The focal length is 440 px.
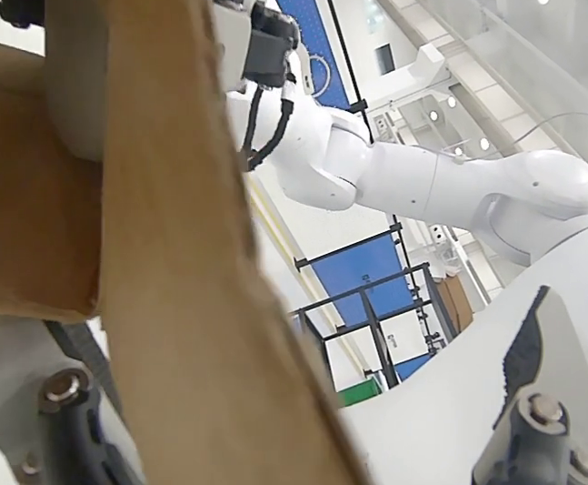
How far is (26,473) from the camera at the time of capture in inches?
3.03

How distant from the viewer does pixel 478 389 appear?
39.8cm

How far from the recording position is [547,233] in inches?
19.55

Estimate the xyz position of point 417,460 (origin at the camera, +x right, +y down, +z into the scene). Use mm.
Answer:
(123, 217, 414)

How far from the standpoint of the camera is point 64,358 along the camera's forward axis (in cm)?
8.7

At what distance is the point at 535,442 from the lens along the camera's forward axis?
74mm

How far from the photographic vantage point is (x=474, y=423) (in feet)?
1.268

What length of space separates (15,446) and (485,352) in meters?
0.416

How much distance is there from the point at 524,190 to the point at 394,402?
0.954 ft

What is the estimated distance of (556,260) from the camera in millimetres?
396

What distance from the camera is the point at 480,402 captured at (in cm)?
39.0

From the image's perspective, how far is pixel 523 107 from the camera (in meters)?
4.931

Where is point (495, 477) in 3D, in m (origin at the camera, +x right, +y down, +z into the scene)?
(0.035, 0.041, 0.071)

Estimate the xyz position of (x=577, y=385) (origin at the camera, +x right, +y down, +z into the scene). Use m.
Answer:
(0.060, 0.030, 0.086)
